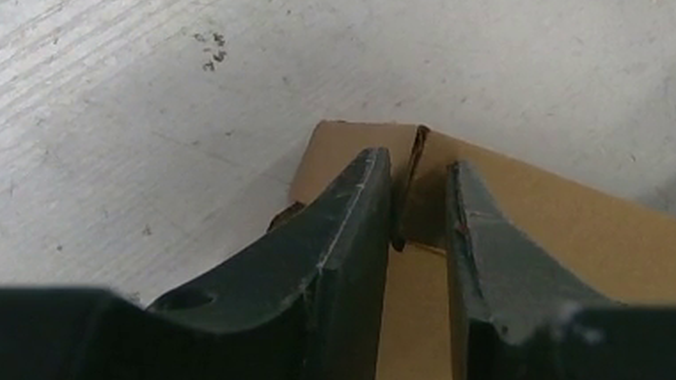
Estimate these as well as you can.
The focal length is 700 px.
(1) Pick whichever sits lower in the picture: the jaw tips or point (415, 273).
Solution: point (415, 273)
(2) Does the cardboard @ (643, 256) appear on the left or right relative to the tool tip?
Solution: right
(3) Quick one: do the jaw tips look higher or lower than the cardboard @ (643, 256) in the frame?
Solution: higher
